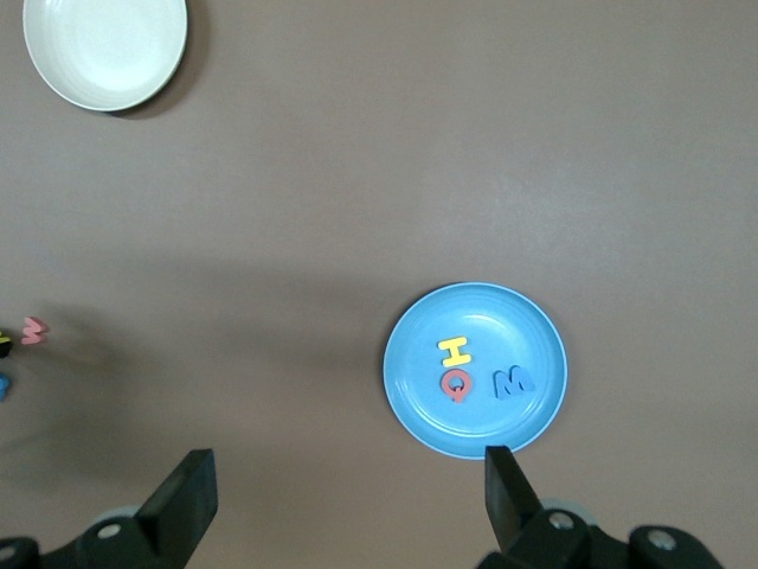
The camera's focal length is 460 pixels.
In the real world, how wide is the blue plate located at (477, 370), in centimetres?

The blue plate located at (477, 370): about 19.7 centimetres.

